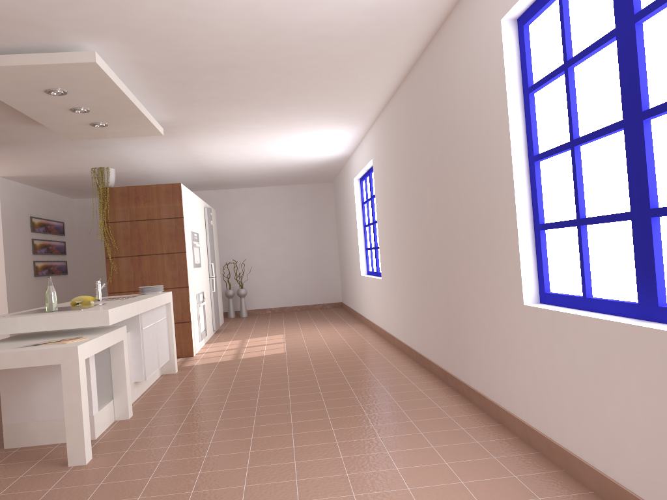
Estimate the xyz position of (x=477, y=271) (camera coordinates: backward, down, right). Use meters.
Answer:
(-3.51, 0.13, 0.88)

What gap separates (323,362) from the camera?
5596 millimetres

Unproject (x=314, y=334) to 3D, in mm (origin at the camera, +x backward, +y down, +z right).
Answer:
(-7671, 1129, -247)

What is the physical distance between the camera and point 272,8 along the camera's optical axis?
11.1 ft

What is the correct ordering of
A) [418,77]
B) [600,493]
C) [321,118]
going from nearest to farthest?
[600,493]
[418,77]
[321,118]

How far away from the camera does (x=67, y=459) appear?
10.6 ft

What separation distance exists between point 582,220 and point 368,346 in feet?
13.8

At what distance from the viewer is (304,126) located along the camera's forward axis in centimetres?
647

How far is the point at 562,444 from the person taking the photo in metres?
2.58

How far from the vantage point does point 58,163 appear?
7.51m

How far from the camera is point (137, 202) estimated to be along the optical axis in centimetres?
659

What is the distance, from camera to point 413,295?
17.2 ft

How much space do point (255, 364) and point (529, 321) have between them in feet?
11.7

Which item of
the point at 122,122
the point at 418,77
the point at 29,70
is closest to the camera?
the point at 29,70

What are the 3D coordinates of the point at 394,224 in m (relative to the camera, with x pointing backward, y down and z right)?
(-5.87, -0.26, 0.62)

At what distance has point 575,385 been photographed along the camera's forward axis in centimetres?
242

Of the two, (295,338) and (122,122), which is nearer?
(122,122)

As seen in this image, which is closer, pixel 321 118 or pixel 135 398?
pixel 135 398

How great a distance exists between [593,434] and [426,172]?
2596 mm

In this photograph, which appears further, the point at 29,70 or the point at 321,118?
the point at 321,118

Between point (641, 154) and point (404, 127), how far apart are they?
10.5 feet

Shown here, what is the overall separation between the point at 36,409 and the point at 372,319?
486 cm

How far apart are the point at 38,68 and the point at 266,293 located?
8.00 metres
